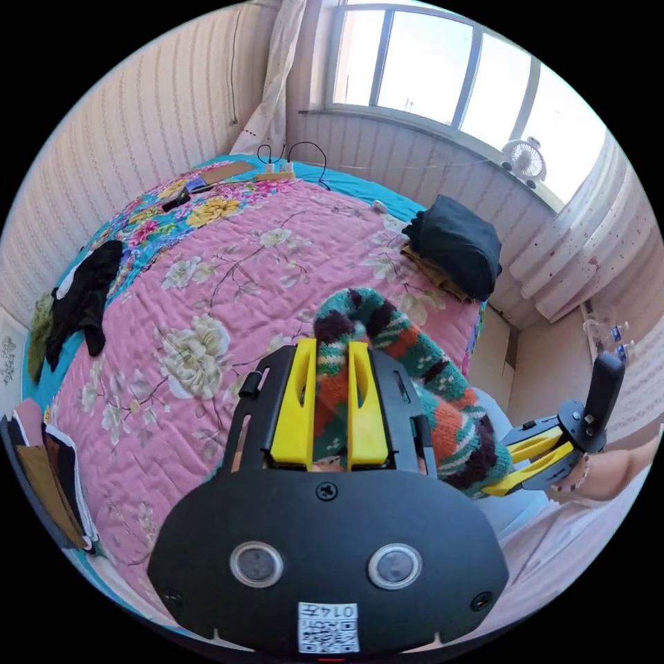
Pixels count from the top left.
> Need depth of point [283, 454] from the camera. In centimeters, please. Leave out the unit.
6.0
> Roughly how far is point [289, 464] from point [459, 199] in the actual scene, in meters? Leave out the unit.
1.513
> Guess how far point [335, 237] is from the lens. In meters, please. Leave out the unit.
0.517
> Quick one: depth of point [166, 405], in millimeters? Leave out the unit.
284
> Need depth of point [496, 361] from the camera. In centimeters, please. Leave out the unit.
110.5
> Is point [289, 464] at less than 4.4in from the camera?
yes
